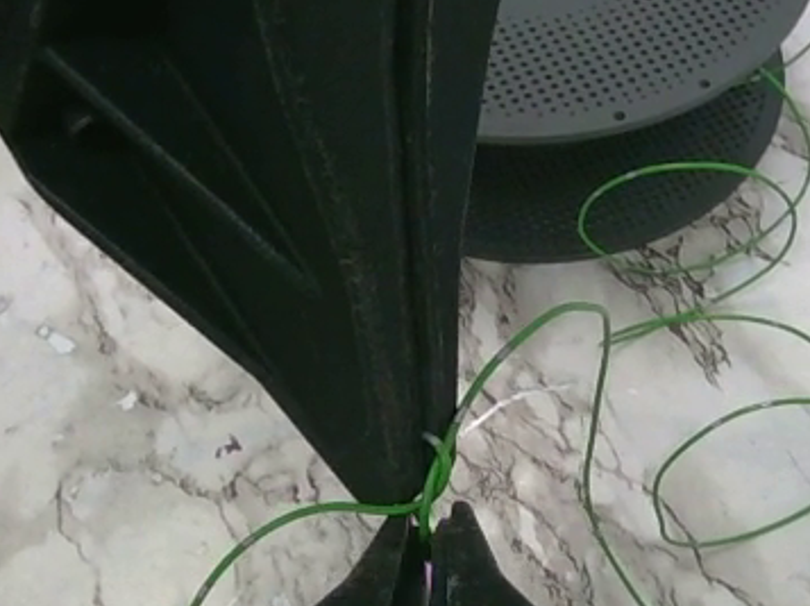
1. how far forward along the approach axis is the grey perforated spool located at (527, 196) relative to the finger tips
203mm.
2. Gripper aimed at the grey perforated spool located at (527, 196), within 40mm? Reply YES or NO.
NO.
